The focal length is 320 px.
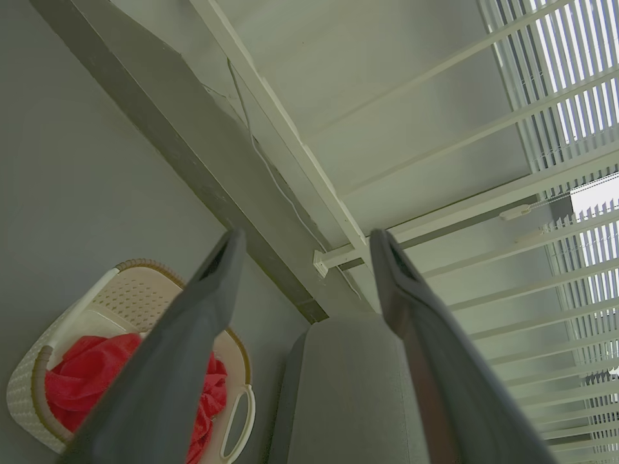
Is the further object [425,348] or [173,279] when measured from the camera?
[173,279]

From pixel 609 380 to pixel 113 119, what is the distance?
1.950 m

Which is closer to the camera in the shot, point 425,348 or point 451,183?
point 425,348

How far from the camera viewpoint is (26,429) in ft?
1.047

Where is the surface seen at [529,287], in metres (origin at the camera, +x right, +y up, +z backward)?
(0.731, -0.185, -1.068)

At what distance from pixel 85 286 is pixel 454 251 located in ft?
3.805

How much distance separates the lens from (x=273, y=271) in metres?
0.898

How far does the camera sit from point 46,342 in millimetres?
284

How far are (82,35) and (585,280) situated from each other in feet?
5.091

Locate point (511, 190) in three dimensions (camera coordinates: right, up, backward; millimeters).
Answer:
(529, 109, -837)

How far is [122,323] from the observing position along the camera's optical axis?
481mm

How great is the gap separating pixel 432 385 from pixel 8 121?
651 mm

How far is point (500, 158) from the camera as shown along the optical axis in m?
1.026

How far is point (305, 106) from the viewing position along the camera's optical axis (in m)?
0.987

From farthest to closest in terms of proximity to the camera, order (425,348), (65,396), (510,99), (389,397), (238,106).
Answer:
(238,106), (510,99), (389,397), (65,396), (425,348)

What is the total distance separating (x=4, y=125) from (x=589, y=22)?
113.1cm

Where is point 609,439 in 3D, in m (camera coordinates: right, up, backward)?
(1.334, -0.927, -1.383)

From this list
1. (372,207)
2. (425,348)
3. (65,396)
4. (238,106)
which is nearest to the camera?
(425,348)

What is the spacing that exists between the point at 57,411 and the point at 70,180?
0.351 m

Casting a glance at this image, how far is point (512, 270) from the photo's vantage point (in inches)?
44.45

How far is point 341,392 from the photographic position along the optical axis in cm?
60.4

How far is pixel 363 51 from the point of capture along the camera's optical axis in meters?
0.883

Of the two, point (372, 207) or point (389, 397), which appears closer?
point (389, 397)
